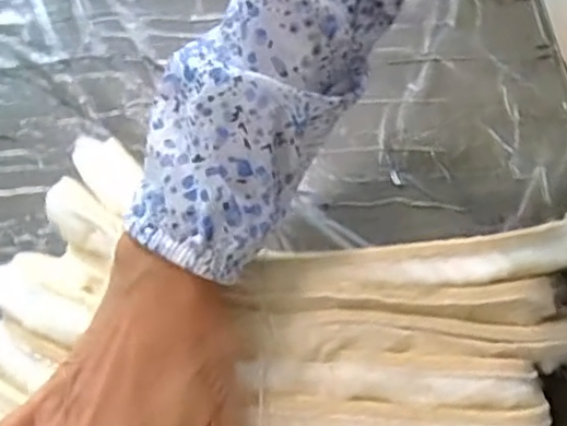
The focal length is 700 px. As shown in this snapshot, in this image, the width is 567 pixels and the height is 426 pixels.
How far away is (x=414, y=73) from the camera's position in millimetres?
497

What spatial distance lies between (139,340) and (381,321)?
0.393 feet

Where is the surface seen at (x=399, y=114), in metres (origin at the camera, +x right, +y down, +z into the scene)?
(0.080, -0.069, 0.481)

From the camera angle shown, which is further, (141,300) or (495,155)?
(495,155)

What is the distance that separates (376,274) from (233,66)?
127mm

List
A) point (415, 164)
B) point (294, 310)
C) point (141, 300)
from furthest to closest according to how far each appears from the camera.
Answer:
point (415, 164) → point (294, 310) → point (141, 300)

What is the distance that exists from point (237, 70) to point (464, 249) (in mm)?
152

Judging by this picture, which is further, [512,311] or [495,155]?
[495,155]

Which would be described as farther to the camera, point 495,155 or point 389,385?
point 495,155

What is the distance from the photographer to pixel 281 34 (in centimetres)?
29.3

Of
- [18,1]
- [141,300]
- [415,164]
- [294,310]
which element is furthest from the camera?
[18,1]

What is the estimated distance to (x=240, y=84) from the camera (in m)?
0.29

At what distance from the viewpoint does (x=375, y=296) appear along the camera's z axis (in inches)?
13.71

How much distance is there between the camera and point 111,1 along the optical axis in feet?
1.75

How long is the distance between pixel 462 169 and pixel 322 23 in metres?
0.21

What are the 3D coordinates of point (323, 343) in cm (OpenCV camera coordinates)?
(1.9, 6.1, 34.6)

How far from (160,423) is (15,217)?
0.756ft

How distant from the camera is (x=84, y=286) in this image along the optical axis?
36.2cm

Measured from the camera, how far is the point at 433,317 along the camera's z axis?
0.35 meters

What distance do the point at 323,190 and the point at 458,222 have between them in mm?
88

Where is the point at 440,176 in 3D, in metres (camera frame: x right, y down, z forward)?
(0.104, -0.025, 0.463)

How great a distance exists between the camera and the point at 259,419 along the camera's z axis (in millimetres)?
337

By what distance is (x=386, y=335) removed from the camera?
35.0cm
